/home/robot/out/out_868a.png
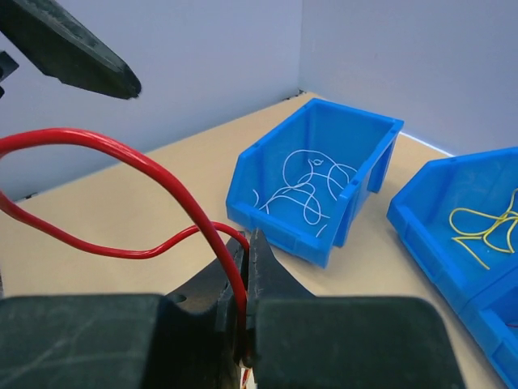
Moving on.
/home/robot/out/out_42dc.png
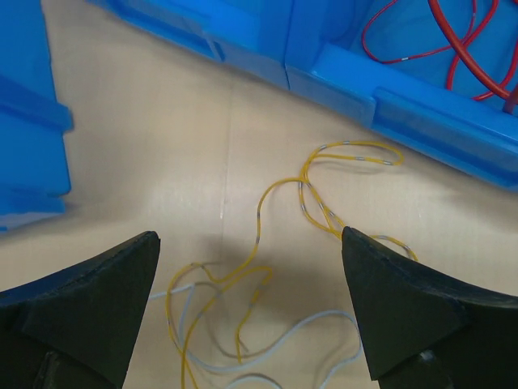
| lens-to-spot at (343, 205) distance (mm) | 180 |
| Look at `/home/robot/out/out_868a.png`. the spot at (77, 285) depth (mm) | 397 |
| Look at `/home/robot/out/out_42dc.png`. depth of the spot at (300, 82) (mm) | 144 |
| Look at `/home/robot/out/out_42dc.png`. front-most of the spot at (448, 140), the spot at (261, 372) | spot at (448, 140) |
